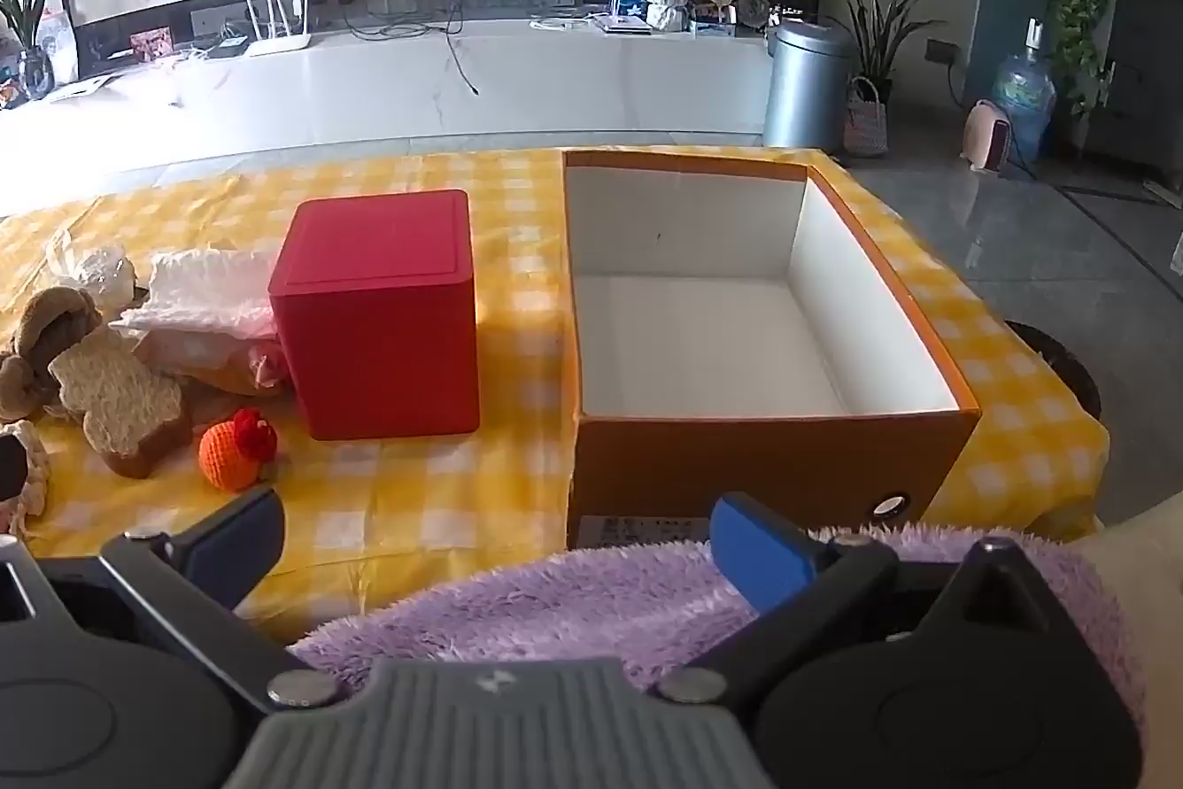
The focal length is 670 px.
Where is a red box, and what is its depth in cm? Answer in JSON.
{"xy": [375, 282], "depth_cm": 36.4}
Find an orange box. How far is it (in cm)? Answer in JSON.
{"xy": [748, 346], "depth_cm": 49.5}
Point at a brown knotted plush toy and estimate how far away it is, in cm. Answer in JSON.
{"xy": [15, 386], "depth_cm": 40.4}
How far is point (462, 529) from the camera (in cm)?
37.0
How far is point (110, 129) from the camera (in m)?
1.773
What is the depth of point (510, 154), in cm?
78.6
